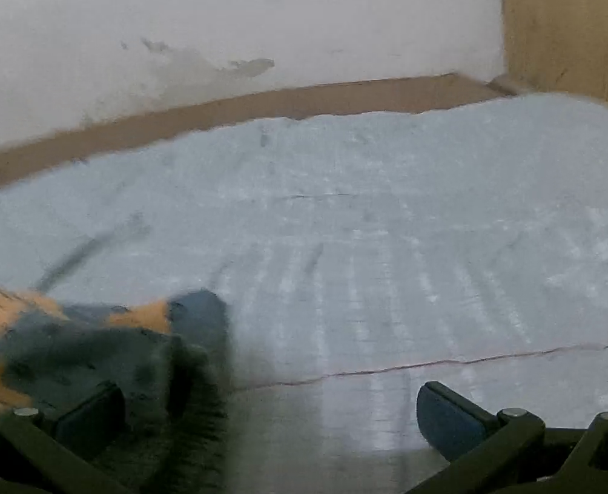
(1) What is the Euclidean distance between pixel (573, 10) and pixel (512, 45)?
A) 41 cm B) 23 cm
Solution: A
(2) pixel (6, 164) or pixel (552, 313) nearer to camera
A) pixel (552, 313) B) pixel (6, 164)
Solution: A
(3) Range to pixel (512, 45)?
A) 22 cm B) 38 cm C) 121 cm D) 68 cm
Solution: C
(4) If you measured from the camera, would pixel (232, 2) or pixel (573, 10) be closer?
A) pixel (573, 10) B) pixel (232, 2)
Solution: A
